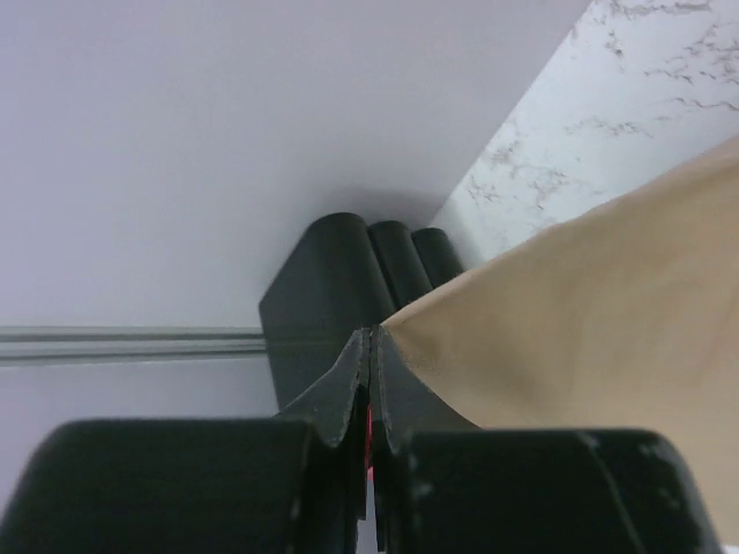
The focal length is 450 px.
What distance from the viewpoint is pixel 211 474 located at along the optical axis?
0.032 metres

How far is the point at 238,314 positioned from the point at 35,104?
31.5 cm

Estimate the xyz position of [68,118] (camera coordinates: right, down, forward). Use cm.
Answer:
(-22.1, -11.6, 32.2)

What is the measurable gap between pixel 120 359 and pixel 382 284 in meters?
0.323

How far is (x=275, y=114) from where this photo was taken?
0.382 meters

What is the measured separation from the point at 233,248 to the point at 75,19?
0.241 metres

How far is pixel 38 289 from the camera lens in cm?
42.3

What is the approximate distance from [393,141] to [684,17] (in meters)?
0.256

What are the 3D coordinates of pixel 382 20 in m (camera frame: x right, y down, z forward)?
(0.005, -0.205, 0.357)

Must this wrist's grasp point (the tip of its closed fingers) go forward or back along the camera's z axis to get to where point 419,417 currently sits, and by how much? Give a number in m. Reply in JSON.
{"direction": "back", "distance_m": 0.073}

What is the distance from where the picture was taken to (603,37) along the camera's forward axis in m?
0.406

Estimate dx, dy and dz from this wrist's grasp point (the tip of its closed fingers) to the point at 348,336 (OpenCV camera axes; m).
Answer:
(-0.022, 0.030, 0.237)

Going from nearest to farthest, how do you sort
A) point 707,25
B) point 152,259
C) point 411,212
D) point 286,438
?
point 286,438
point 707,25
point 152,259
point 411,212

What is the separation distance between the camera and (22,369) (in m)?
0.457

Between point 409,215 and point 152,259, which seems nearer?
point 152,259

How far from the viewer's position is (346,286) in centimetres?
40.5

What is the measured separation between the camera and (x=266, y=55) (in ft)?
1.124

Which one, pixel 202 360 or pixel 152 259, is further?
pixel 202 360

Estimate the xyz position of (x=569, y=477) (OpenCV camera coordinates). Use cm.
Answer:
(1.4, 1.4, 3.1)

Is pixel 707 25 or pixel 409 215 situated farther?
pixel 409 215

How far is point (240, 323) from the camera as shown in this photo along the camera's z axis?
58.7 centimetres

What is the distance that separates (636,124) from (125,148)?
1.373 ft

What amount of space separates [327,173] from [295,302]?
5.28 inches

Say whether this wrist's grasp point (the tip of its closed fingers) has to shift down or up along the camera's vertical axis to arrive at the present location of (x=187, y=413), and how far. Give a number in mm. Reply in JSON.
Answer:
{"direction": "down", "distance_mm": 135}

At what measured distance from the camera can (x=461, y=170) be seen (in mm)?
523

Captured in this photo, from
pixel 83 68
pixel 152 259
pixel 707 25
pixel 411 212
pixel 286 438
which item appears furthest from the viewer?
pixel 411 212

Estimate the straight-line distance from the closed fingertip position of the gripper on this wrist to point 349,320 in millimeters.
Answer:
244
